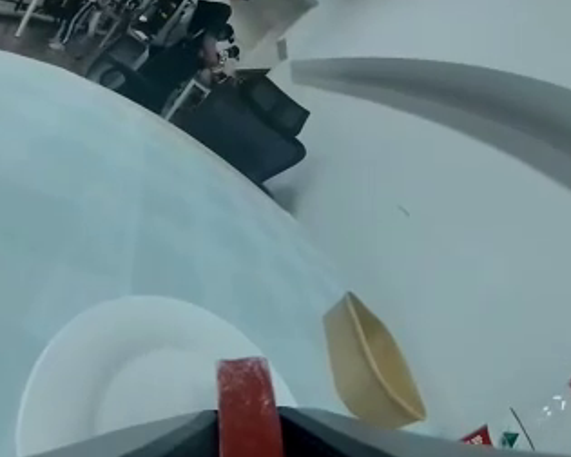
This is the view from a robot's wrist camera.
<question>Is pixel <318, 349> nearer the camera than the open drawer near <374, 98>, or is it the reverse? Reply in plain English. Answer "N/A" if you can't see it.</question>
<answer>N/A</answer>
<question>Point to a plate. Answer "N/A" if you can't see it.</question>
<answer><78, 383></answer>
